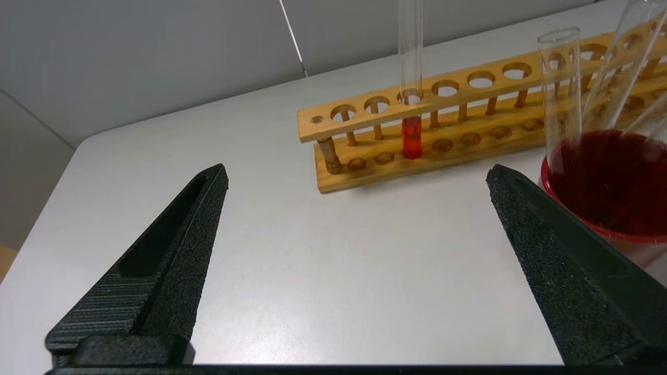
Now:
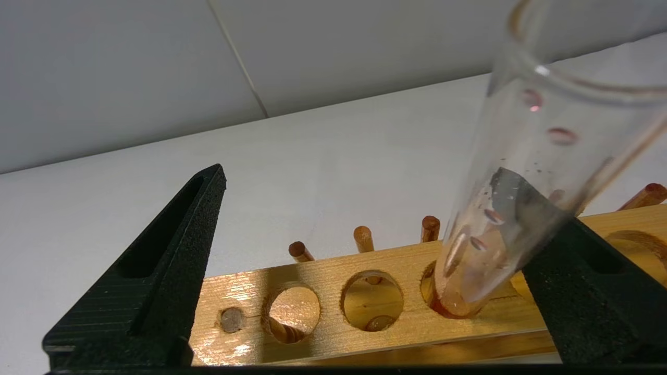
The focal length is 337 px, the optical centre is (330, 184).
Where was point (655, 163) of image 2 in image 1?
hidden
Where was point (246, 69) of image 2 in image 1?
[296, 43]
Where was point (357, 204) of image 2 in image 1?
hidden
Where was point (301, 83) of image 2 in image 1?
[330, 52]
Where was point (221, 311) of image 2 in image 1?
[312, 118]
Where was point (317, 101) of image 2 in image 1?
[340, 65]
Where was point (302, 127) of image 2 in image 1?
[331, 79]
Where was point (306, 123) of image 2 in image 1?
[334, 77]
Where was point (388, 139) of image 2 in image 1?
[386, 80]
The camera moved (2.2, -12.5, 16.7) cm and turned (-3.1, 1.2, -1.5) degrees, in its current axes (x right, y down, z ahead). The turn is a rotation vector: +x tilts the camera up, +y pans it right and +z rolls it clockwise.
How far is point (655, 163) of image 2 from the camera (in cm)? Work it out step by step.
Match in image 1: hidden, so can't triangulate
Depth: about 21.6 cm
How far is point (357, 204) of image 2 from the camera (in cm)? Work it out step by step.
Match in image 1: hidden, so can't triangulate
Depth: about 24.6 cm
